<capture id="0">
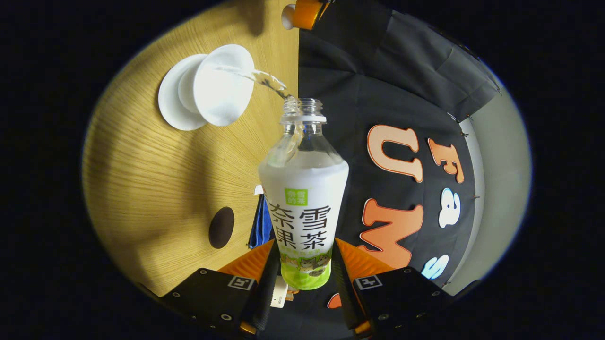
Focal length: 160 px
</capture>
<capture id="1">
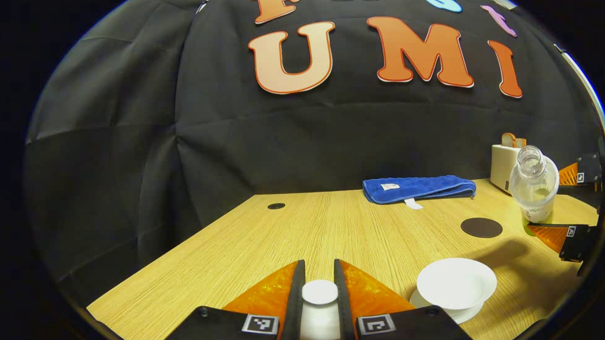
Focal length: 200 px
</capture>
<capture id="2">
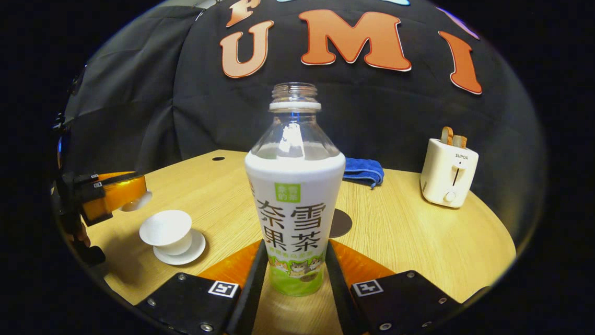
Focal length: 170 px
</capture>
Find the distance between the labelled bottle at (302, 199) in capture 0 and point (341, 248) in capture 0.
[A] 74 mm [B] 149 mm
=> [A]
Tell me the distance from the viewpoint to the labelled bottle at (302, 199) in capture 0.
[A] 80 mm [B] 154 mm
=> [A]
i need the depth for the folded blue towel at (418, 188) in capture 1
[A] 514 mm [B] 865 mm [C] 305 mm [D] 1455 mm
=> [A]
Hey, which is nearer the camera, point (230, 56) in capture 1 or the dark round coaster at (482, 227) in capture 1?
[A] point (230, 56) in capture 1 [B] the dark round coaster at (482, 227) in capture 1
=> [B]
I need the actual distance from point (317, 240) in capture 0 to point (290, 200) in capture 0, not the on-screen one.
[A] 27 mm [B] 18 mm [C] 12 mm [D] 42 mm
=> [D]
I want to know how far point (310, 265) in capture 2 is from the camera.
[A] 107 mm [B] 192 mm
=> [A]
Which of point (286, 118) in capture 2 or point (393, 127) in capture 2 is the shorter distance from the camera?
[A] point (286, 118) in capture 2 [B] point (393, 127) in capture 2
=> [A]
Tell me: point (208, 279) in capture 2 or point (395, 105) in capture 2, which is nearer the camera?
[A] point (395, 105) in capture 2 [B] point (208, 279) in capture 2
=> [B]
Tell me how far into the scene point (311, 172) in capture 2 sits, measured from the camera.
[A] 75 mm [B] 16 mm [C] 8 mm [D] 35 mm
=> [A]
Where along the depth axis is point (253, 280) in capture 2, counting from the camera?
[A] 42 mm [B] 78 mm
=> [B]
